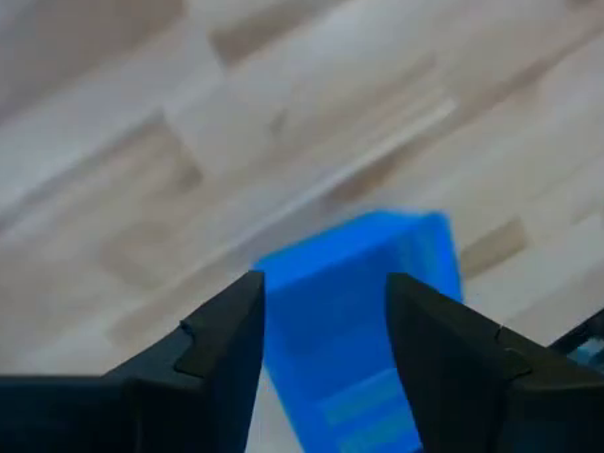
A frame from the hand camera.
| tool tip to the blue basket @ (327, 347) along axis | 15.0 cm |
| Wrist image vertical direction from the tool axis for the blue basket | down |
